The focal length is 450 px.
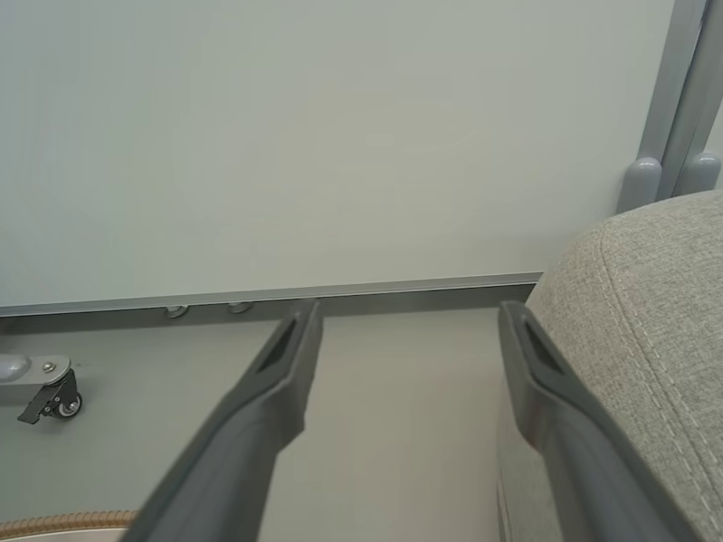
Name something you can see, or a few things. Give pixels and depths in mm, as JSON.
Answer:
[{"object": "pale wall panel", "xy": [267, 114], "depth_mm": 473}]

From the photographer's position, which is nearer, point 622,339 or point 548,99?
point 622,339

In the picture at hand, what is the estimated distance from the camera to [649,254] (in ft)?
0.69

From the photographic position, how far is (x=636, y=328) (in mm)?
185

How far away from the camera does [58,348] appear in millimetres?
720

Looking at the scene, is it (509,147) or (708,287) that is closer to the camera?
(708,287)

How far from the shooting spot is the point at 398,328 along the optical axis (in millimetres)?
639

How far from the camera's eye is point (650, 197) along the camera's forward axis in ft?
1.57

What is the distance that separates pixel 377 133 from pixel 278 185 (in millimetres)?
133

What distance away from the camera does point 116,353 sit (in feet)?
2.28

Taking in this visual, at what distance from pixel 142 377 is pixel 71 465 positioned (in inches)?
5.29

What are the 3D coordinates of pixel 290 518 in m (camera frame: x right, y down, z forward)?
(-0.073, 0.256, 0.457)

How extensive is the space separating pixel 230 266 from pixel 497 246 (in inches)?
13.93

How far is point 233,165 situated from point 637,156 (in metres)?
0.45

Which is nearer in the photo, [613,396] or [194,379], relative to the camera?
[613,396]

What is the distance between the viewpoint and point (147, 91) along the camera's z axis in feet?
1.53

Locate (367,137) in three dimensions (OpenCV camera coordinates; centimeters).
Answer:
(0.8, -14.3, 47.9)

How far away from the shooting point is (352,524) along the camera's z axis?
44.2 centimetres
